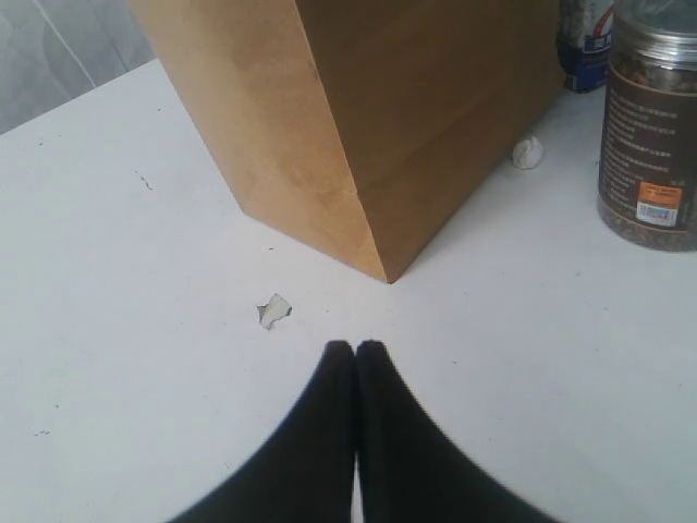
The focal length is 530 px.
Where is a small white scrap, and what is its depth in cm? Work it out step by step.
Pixel: (273, 312)
Endpoints: (258, 322), (286, 301)
Span in the image = √((286 − 258)² + (322 − 301)²) = 35 px
Actual span ≈ 2.1 cm
Distance from the camera = focal length × actual span ÷ span in the image = 530 × 2.1 ÷ 35 = 31.8 cm
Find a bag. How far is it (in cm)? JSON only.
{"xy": [380, 165], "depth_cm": 26.3}
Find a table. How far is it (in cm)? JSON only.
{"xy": [131, 218], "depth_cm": 43.6}
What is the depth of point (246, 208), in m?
0.384
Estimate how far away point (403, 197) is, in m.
0.289
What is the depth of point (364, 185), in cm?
26.3
